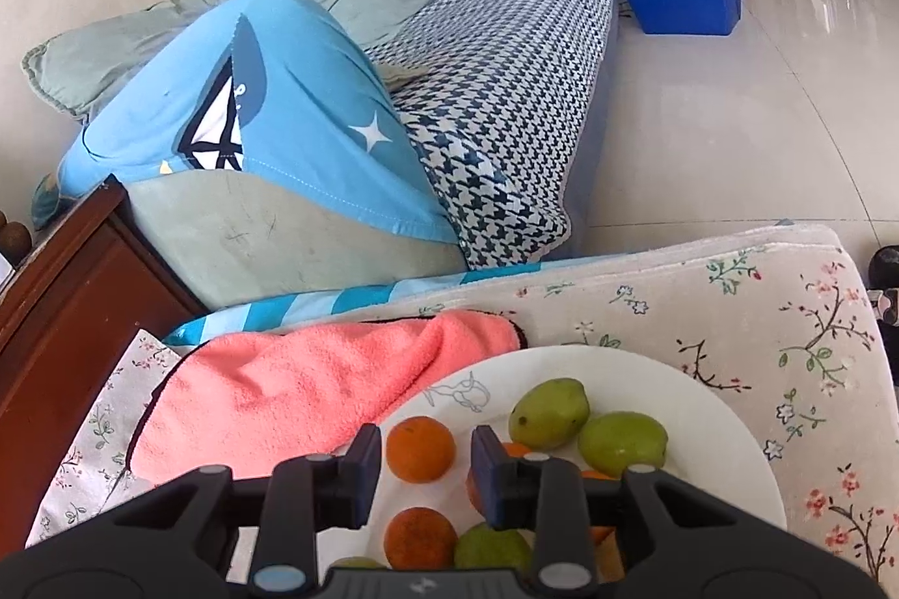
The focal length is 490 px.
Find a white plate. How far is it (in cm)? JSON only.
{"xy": [721, 406], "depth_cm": 16.7}
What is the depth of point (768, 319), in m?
0.193
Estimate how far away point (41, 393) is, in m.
0.345
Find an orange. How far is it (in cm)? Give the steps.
Position in the image: (420, 448)
Endpoints: (420, 416), (420, 483)
Apparent span = 483 − 416 = 67 px
True span ≈ 3.0 cm
Depth = focal length × true span ÷ apparent span = 490 × 3.0 ÷ 67 = 21.9 cm
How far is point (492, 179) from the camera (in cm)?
39.5
